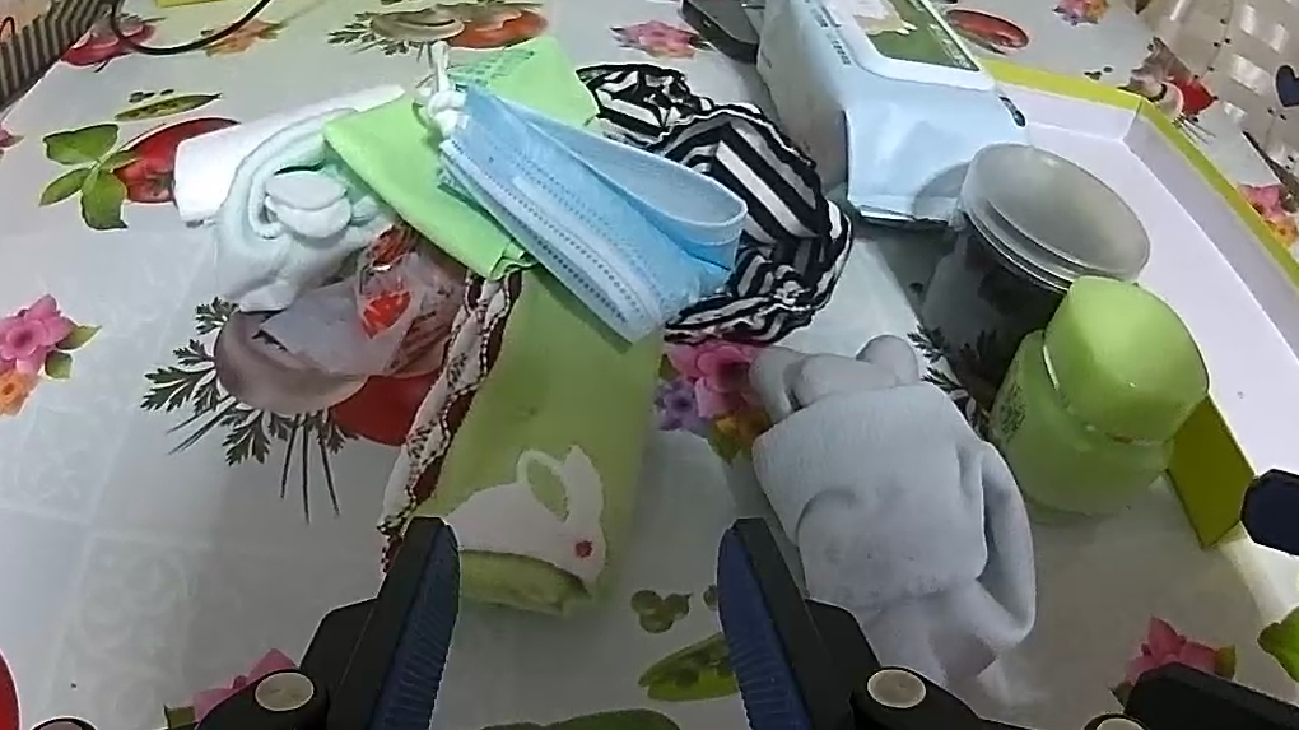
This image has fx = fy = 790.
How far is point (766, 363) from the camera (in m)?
0.205
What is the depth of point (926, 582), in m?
0.157
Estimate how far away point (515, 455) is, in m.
0.171
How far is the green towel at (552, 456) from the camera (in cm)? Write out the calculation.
Physical span ≈ 4.2 cm
Edge pixels: (465, 417), (635, 493)
Apparent span = √((635 − 465)² + (493 − 417)²) = 186 px
Distance from the camera = focal length × physical span / apparent span = 790 × 4.2 / 186 = 17.8 cm
